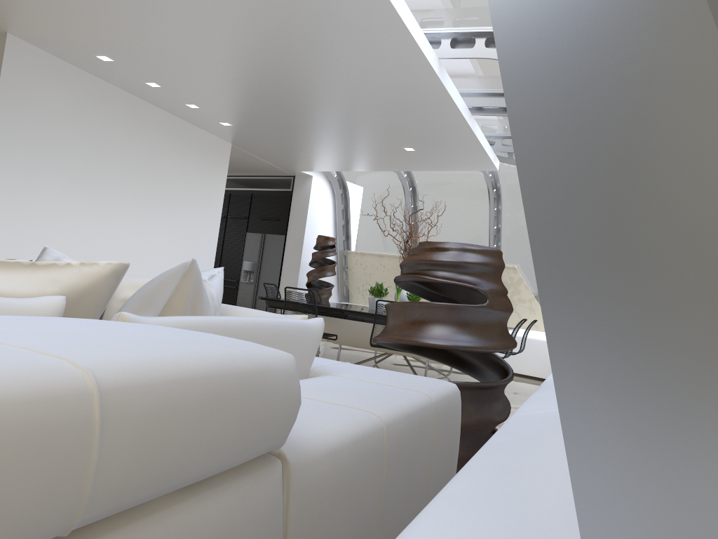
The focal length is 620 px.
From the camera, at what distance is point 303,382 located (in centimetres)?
171

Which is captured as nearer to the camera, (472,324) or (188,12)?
(472,324)

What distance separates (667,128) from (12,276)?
3.92 feet

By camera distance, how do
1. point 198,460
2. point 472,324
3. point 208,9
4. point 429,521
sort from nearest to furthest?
point 198,460 → point 429,521 → point 472,324 → point 208,9

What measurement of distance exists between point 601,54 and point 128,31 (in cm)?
570

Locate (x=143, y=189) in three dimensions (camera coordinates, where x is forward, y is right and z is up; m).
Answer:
(7.69, -2.67, 0.98)

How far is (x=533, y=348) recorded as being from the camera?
31.0 feet

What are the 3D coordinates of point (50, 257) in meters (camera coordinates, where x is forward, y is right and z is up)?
(2.17, -1.08, 0.04)

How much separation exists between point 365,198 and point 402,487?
10.2 metres

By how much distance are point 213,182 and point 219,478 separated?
336 inches

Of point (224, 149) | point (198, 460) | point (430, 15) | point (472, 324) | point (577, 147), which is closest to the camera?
point (577, 147)

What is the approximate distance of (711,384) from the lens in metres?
0.38

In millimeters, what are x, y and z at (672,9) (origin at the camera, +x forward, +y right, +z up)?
(404, 204, 169)

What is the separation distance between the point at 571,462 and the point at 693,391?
0.28 feet

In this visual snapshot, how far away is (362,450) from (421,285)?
1.90m

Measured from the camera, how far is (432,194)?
1070 centimetres

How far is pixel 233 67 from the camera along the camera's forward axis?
590 centimetres

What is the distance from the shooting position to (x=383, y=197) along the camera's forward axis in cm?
1131

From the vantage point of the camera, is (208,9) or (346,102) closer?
(208,9)

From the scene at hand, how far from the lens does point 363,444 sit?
1.30 m

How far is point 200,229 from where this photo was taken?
886 cm

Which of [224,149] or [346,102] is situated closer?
[346,102]

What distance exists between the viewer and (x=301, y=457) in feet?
3.47
